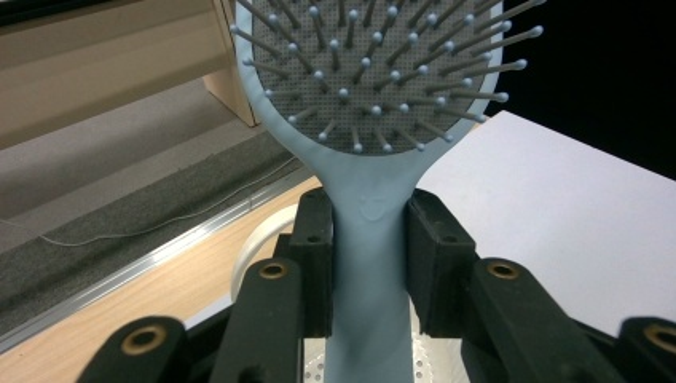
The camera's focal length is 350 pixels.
### What's the as-the-crow-flies distance from the pale blue hairbrush at <375, 120> to the spot at <558, 222>?
~36.6 cm

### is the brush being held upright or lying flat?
held upright

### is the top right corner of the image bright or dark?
very dark, nearly black

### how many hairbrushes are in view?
There is one hairbrush.

### What's the distance from my viewpoint to the pale blue hairbrush at <375, 120>?
~8.7 cm

### Camera-to-spot at <558, 222> range?
~36.9 cm

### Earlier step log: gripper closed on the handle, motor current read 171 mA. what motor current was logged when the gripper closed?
171 mA

